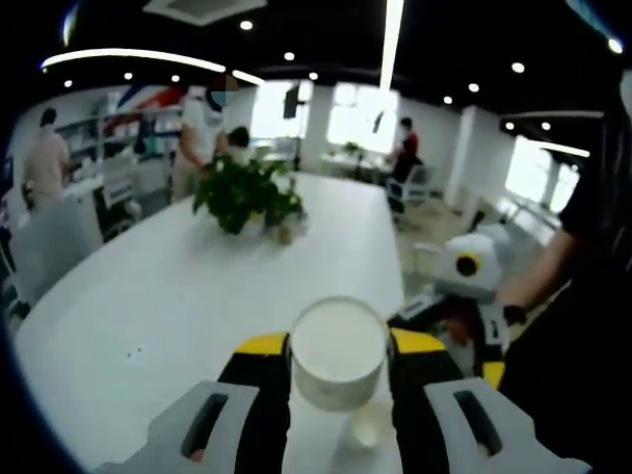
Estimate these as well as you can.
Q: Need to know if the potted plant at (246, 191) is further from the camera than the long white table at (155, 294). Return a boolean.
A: true
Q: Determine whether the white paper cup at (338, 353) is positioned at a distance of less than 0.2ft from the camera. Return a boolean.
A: false
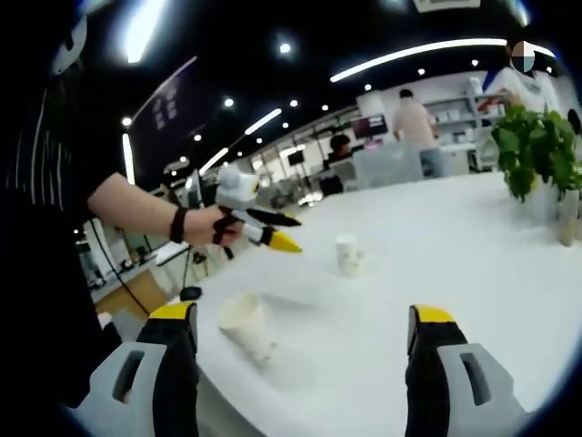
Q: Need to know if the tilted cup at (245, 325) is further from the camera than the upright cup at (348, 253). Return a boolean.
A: false
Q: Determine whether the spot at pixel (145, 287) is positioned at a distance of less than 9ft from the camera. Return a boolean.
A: true
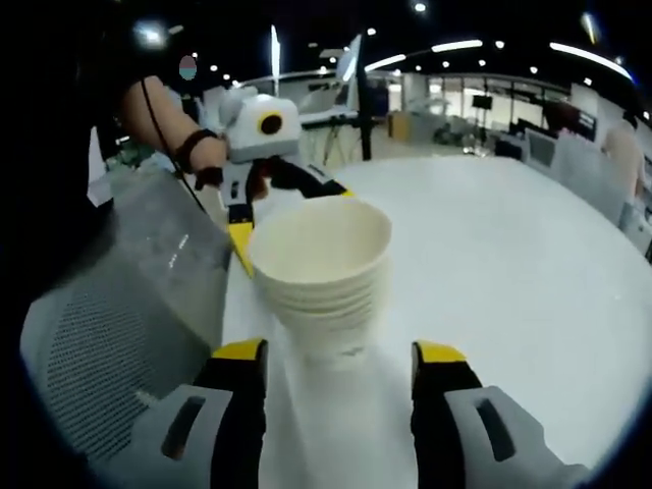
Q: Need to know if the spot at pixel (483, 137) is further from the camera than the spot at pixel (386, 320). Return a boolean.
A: true
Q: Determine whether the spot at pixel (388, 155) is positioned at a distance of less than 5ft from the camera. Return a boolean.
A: false
